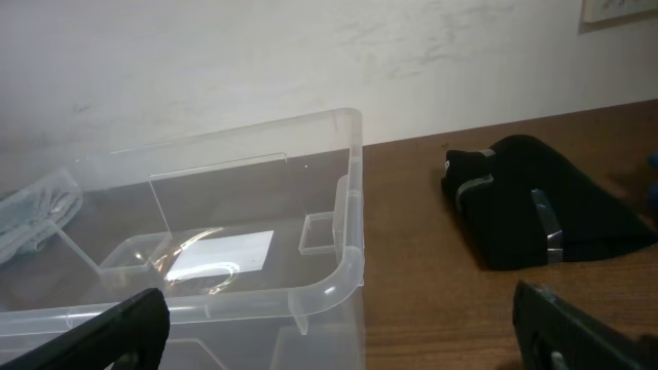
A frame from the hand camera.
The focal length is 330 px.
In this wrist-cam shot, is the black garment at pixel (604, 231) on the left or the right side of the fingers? Right.
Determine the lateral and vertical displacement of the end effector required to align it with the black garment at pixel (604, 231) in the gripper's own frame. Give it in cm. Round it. 24 centimetres right, 9 centimetres down.
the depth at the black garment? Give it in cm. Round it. 29 centimetres.
